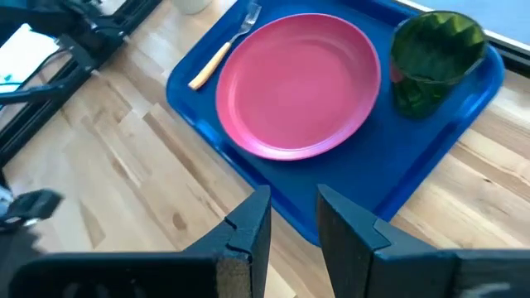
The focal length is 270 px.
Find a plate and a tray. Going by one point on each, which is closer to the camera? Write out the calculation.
Plate: pixel (298, 84), depth ≈ 43.4 cm
Tray: pixel (447, 145), depth ≈ 33.0 cm
Comparison: 33.0 < 43.4
Closer: tray
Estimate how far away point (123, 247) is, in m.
0.45
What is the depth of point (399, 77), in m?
0.30
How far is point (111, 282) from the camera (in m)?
0.03
